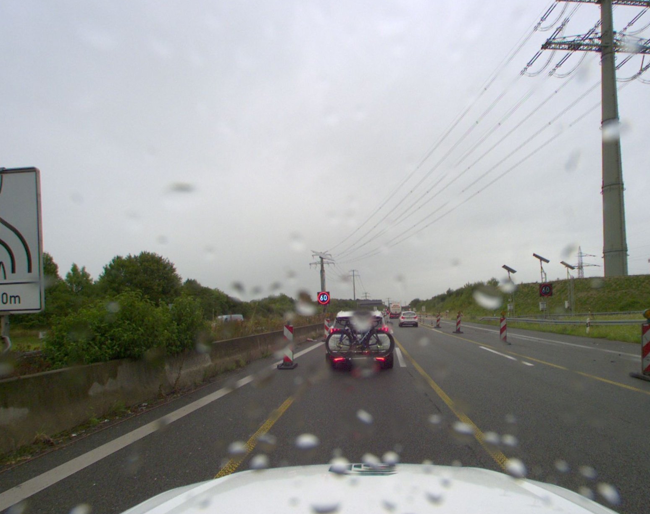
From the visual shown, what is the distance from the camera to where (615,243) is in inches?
2757

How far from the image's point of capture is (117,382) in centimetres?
663

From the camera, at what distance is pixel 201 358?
31.4 ft

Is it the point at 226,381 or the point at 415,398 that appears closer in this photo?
the point at 415,398

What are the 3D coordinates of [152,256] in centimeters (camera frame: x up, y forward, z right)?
(-21, 6871, -2761)

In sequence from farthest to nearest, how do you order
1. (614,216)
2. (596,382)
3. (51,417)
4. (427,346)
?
(614,216), (427,346), (596,382), (51,417)

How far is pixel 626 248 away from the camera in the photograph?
227 ft

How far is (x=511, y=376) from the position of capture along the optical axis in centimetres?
861

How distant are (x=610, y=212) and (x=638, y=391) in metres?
80.0

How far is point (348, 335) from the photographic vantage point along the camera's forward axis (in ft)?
31.6

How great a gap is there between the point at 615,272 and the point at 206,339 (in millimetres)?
81265

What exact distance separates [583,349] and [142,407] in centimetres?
1459

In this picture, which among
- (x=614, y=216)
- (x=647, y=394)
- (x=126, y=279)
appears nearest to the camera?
(x=647, y=394)

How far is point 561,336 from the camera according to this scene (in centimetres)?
2154

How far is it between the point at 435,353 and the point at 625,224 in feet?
247

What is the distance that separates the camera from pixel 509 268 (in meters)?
43.3

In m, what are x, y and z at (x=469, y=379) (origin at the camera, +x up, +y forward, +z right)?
(-2.65, 8.46, 3.19)

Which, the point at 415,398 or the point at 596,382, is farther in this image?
the point at 596,382

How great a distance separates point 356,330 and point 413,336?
1549 cm

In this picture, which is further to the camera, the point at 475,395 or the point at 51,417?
the point at 475,395

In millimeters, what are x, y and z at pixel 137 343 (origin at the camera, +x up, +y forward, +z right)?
(-1484, 7059, -3173)

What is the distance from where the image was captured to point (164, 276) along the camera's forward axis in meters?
67.5

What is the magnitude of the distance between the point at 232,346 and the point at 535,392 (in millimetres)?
7974
